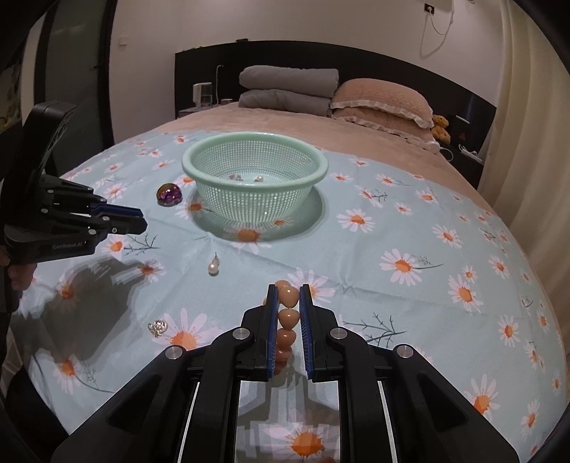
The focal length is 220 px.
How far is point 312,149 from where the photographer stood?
1.091 ft

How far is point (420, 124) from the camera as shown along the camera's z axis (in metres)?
0.993

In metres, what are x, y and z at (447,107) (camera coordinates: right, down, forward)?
(1.262, -1.008, 1.110)

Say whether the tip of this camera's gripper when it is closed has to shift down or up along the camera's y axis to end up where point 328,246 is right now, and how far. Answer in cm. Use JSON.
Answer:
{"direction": "up", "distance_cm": 2.5}

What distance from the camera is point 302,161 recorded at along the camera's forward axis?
1.165 feet

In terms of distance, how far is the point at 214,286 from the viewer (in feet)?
0.697

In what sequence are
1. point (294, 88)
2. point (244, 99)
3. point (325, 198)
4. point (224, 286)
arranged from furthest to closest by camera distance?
point (244, 99), point (294, 88), point (325, 198), point (224, 286)

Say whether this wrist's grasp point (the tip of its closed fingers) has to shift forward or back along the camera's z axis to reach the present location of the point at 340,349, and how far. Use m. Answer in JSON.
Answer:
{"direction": "back", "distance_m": 0.062}

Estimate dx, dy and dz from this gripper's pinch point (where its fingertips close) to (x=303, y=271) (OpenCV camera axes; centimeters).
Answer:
(2.0, 0.1, 10.9)

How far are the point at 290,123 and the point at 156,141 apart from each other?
0.548 metres

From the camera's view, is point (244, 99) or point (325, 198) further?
point (244, 99)

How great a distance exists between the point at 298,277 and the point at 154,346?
16.1 centimetres

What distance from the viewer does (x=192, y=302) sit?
19.4 cm

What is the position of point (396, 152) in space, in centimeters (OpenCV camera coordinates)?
(42.9, -32.4, 71.2)

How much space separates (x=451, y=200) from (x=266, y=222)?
1.614 ft

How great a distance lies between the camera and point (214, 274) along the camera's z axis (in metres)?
0.223

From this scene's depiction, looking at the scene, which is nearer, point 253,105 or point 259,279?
point 259,279

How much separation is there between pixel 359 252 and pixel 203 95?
1.852 m

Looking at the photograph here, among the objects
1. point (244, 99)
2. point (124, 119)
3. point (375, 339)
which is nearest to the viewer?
point (375, 339)

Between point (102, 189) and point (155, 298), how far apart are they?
332mm

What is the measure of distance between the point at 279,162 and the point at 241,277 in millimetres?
246

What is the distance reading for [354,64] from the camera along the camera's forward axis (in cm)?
118.8

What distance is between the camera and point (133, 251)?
0.757 feet

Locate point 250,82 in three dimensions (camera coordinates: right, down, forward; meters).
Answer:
(-0.215, -1.009, 1.154)

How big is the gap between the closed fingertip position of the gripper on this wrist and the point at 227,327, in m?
0.084

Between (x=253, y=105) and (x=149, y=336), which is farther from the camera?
(x=253, y=105)

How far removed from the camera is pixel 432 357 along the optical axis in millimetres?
158
